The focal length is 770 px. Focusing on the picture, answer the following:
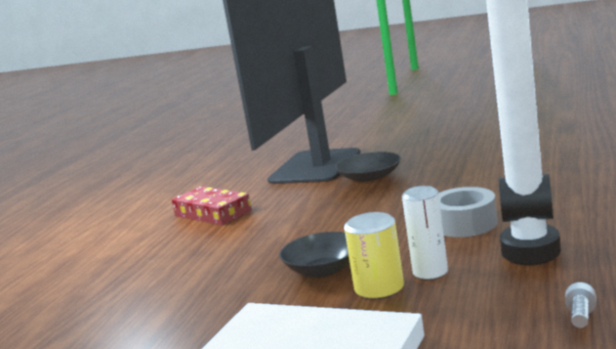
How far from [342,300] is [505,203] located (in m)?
0.28

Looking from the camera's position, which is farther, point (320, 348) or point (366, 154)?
point (366, 154)

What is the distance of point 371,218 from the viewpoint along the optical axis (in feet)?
3.72

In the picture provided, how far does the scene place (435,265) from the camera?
1.15m

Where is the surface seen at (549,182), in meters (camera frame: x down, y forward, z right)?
(0.012, 1.122, 0.353)

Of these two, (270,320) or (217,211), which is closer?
(270,320)

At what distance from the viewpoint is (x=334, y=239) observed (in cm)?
130.0

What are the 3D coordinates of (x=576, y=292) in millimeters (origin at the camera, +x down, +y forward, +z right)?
(151, 982, 343)

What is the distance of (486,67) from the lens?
2579 millimetres

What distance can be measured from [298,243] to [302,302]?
158 mm

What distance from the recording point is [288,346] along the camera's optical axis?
0.98m

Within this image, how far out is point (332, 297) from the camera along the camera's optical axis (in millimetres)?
1157

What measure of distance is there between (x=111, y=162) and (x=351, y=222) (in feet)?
4.00

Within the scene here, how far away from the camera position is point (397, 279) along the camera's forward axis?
1.13 m

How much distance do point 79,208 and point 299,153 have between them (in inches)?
21.04

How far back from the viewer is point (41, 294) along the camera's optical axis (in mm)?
1358

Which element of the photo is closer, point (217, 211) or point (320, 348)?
point (320, 348)
